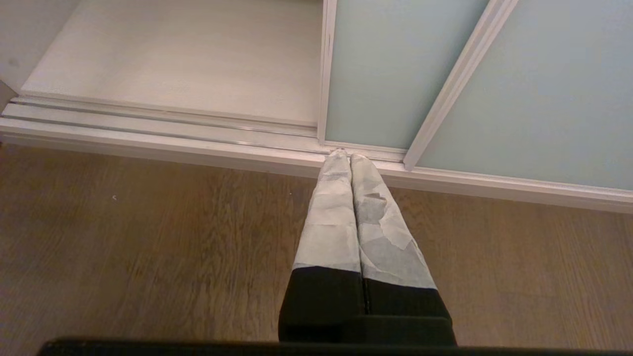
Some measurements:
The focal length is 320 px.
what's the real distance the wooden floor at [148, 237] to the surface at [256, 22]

Roughly 0.622 metres in a straight line.

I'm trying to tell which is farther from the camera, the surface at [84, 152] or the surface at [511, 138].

The surface at [84, 152] is further.

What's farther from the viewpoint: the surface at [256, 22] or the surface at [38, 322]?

It's the surface at [256, 22].

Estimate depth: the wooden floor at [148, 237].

Depth: 0.696 metres.

